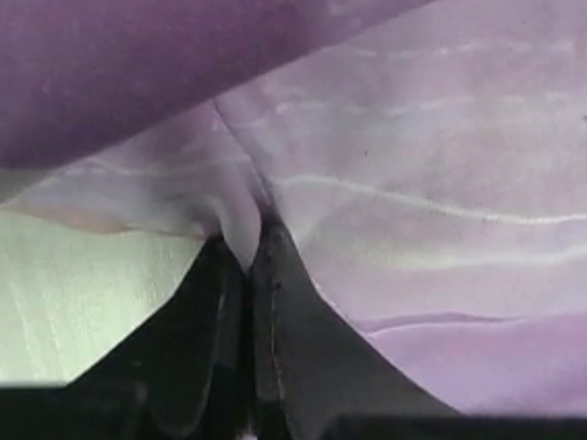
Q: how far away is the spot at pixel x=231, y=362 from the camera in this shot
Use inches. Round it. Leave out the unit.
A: 3
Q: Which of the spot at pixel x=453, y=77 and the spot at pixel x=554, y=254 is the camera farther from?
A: spot at pixel x=554, y=254
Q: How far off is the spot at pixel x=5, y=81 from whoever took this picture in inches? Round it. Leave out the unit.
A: 4
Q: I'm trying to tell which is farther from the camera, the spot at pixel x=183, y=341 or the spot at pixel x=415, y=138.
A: spot at pixel x=415, y=138
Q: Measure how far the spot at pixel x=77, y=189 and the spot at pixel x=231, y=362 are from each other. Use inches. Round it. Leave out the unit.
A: 2
